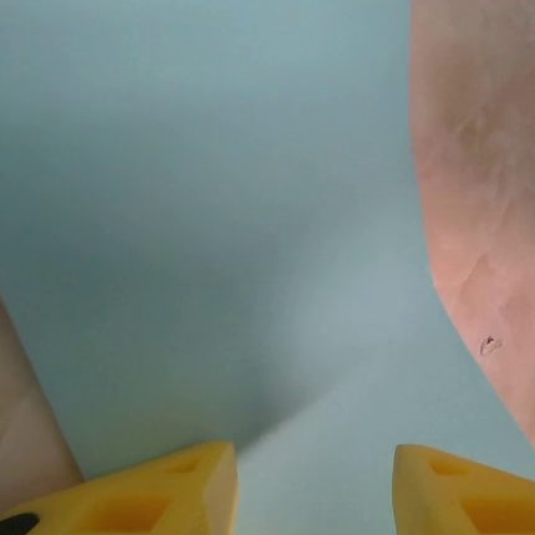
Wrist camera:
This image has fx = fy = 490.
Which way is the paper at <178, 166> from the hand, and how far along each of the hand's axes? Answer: 0.9 inches to the left, 2.1 inches up and 0.6 inches forward.
